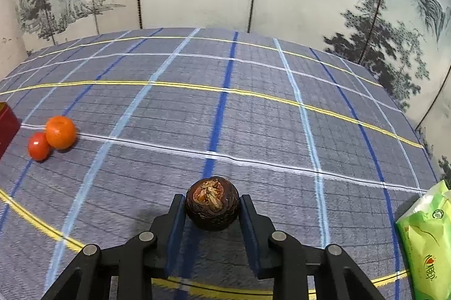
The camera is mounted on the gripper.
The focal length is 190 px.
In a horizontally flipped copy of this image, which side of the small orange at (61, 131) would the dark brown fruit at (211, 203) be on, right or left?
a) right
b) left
b
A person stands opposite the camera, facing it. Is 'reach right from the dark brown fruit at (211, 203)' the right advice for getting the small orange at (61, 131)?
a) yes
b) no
a
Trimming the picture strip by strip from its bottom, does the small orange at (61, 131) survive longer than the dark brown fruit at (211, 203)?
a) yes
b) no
a
